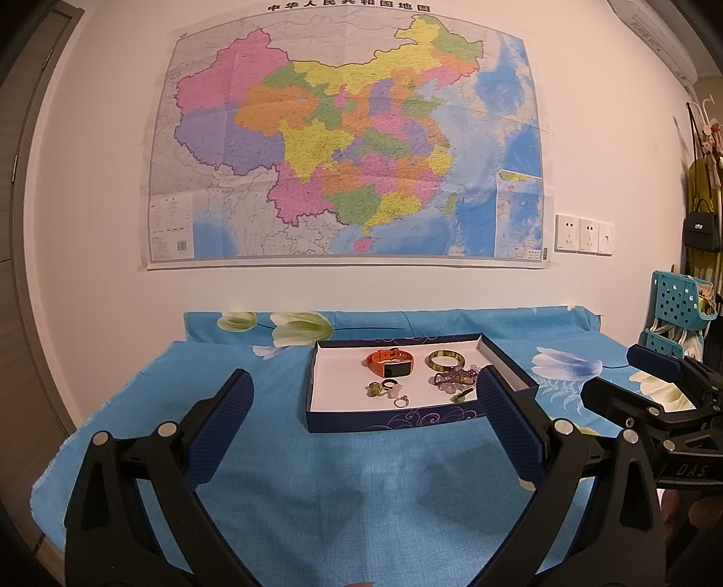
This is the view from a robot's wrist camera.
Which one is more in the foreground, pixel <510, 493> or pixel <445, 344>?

Pixel <510, 493>.

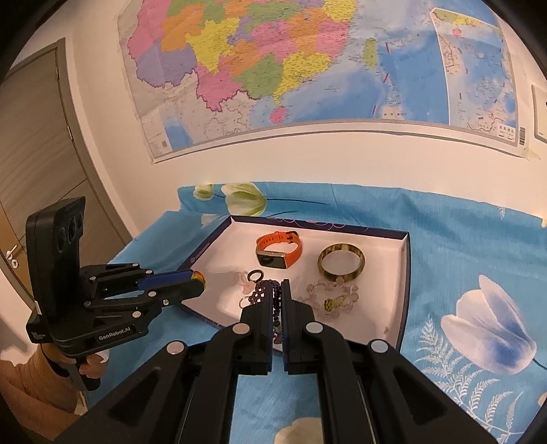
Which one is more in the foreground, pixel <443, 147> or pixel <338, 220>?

Pixel <443, 147>.

